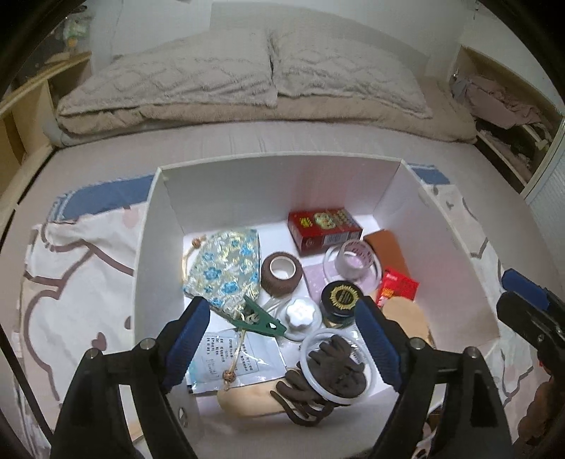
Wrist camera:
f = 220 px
The brown tape roll @ (x=281, y=273) is how far from the camera? I need it in cm.
=> Looks like 23.7 centimeters.
Which is nearer to us in this shot, the black jar @ (x=340, y=300) or the bed @ (x=283, y=145)?
=> Should be the black jar.
Estimate the camera's range to the red carton @ (x=323, y=225). I need it in cm.
=> I'd estimate 27.4 centimeters.
Tell me the distance from the camera to the brocade pouch @ (x=229, y=268). I need it in cm.
=> It's about 23.9 centimeters away.
